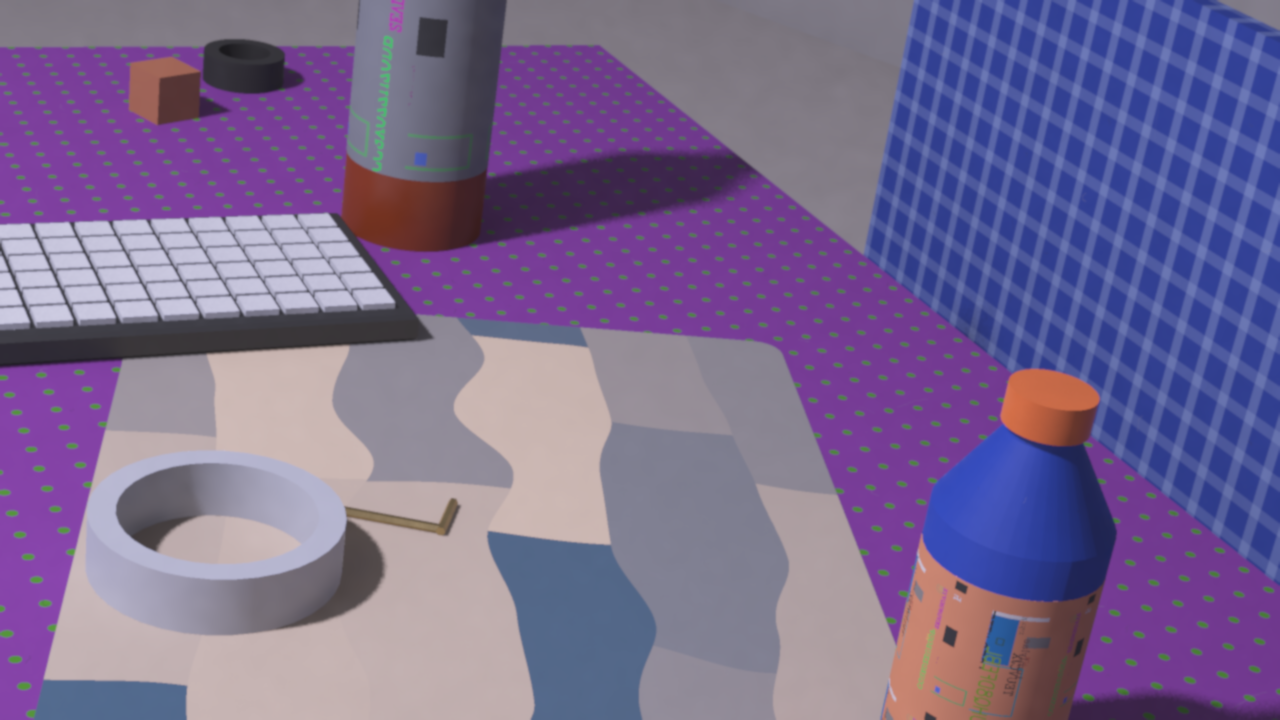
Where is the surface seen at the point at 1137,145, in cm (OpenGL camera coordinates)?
(32.7, 14.1, -138.8)

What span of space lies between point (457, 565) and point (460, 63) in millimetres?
335

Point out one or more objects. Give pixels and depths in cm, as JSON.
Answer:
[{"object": "bottle", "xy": [1008, 567], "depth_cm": 68.8}]

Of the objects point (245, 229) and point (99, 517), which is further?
point (245, 229)

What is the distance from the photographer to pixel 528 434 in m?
0.947

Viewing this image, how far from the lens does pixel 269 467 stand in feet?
2.753

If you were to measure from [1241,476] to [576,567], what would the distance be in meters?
0.619

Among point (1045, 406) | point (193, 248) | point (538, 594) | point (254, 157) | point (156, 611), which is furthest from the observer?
point (254, 157)

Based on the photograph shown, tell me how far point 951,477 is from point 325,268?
0.426m

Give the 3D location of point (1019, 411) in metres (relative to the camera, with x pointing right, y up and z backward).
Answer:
(0.123, -0.017, -0.688)

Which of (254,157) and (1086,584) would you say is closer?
(1086,584)

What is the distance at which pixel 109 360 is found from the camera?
0.957 meters

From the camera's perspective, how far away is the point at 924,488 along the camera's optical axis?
3.129 ft

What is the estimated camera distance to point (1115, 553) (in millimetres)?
923

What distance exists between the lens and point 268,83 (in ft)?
4.293

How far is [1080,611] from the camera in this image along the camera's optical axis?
702 millimetres

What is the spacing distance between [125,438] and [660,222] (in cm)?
40.3

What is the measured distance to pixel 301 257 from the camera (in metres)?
1.047
